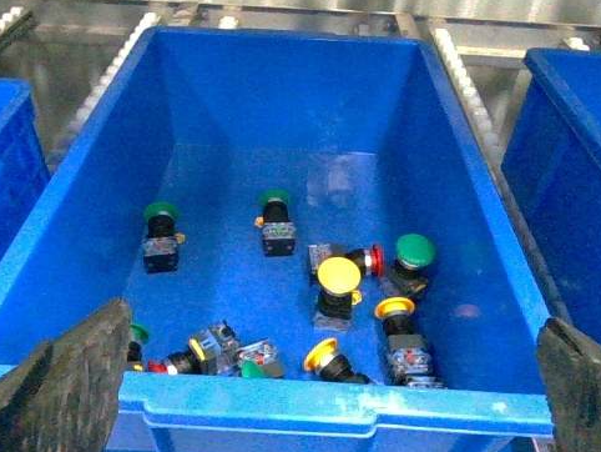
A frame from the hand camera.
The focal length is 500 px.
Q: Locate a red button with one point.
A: 373,261
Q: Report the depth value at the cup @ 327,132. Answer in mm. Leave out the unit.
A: No cup visible
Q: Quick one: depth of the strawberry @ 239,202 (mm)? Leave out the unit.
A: Not found
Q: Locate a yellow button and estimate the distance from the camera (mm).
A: 338,276, 467 mm
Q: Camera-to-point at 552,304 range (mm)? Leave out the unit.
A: 494
